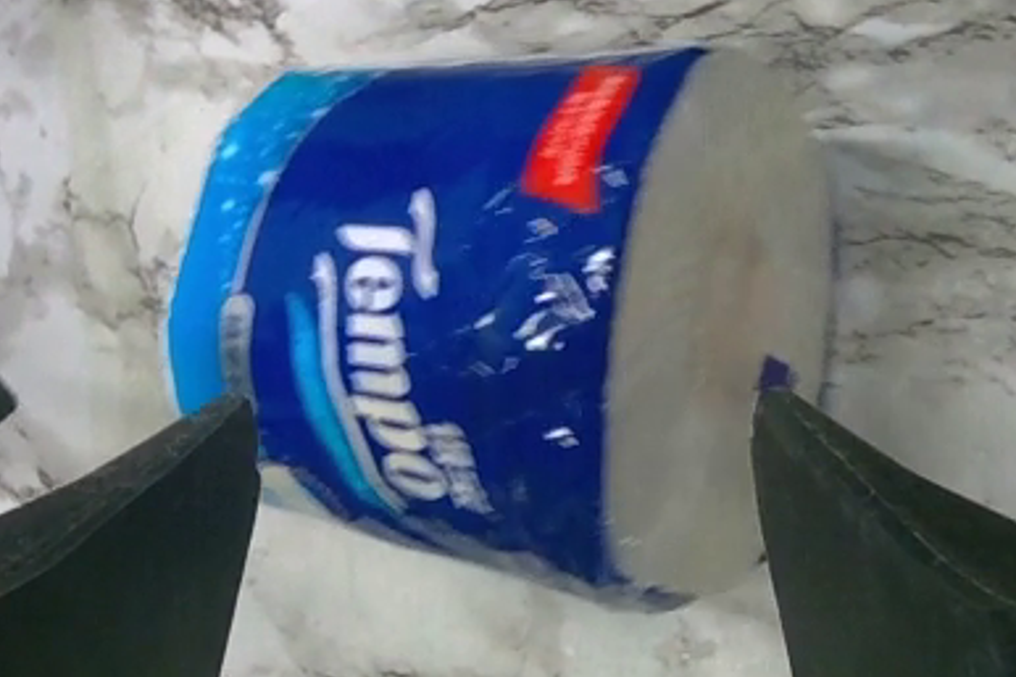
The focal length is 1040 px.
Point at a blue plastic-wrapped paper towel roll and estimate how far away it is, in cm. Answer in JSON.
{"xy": [504, 291], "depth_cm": 16.6}
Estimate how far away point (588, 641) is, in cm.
26.6
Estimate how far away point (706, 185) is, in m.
0.173
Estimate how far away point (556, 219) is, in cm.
16.4
